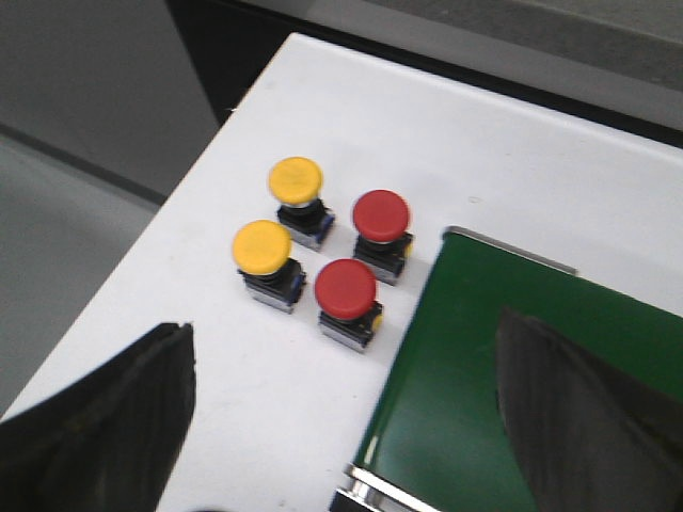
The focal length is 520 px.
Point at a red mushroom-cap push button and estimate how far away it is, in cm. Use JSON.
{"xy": [349, 319], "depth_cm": 32.7}
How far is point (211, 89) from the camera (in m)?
0.720
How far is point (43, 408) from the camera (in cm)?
7.3
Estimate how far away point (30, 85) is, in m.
1.053
